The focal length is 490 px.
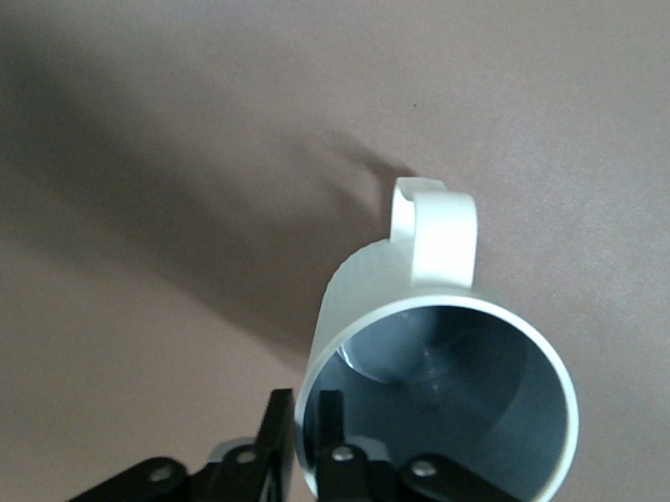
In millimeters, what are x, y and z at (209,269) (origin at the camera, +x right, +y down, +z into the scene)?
(-58, 8, 223)

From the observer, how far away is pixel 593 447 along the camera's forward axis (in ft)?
0.787

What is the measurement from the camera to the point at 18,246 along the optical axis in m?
0.224

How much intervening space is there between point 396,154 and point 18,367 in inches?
8.27

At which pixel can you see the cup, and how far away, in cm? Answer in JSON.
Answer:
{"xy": [444, 361], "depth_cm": 20.4}

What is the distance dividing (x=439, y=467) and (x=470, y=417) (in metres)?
0.071

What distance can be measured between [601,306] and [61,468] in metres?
0.281

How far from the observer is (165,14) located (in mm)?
197

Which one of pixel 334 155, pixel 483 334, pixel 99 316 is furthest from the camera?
pixel 99 316

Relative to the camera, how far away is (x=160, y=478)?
10.8cm

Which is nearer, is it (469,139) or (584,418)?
(469,139)

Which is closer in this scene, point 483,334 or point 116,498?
point 116,498

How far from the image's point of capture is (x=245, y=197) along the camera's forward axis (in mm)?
214

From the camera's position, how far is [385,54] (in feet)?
0.653

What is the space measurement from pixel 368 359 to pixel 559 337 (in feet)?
0.309

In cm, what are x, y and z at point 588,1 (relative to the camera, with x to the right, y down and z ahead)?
(10.3, -10.1, 19.1)

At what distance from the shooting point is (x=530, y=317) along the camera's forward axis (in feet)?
0.737

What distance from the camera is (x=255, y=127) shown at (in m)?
0.208
